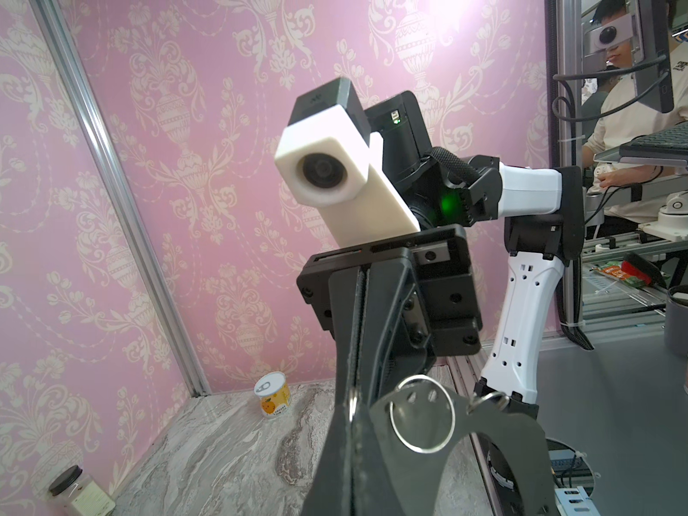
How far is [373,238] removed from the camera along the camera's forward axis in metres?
0.174

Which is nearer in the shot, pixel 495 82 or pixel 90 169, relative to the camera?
pixel 495 82

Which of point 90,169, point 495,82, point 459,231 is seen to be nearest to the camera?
point 459,231

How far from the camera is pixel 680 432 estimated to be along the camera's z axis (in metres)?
0.436

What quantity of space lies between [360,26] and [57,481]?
97.0 cm

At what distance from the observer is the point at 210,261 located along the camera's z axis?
77.4 cm

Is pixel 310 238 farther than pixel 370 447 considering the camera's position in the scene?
Yes

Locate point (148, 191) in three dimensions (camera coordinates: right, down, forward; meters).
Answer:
(-0.487, -0.156, 0.736)

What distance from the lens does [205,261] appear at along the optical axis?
0.775 m

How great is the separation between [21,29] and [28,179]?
28.8cm

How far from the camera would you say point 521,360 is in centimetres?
39.7

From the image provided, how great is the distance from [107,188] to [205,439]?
1.969 feet

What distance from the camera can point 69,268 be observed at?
612 millimetres

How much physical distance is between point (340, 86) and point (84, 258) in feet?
2.532

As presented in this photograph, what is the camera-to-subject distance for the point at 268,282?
2.531 ft

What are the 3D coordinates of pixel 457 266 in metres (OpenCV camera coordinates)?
(0.063, 0.004, 0.160)

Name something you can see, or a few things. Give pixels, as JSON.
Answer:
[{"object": "silver ring", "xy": [422, 413]}]

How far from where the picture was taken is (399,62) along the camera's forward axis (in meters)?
0.580
